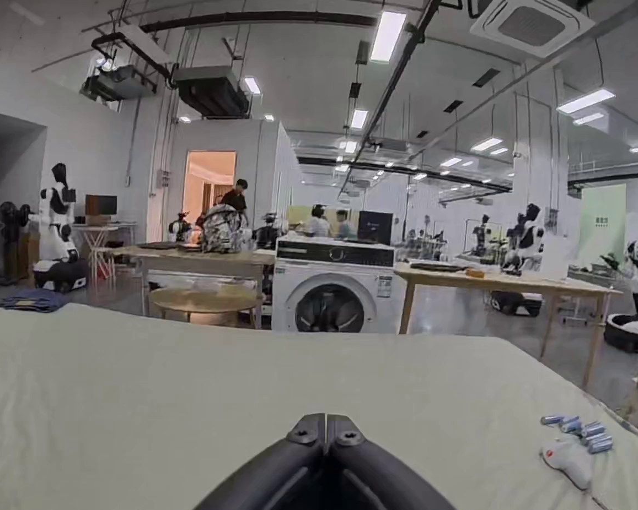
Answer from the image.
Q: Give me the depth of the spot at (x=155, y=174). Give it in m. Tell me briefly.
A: About 5.70 metres from the camera.
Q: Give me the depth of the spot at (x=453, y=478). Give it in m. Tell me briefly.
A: About 0.37 metres from the camera.
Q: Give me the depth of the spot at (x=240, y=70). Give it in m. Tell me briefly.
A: About 7.24 metres from the camera.
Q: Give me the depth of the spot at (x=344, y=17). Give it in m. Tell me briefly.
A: About 3.31 metres from the camera.
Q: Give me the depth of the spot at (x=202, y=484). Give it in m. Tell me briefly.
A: About 0.34 metres from the camera.
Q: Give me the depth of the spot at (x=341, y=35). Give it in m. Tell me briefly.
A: About 5.78 metres from the camera.
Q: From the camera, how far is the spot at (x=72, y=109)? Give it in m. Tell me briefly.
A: I'd estimate 3.87 metres.
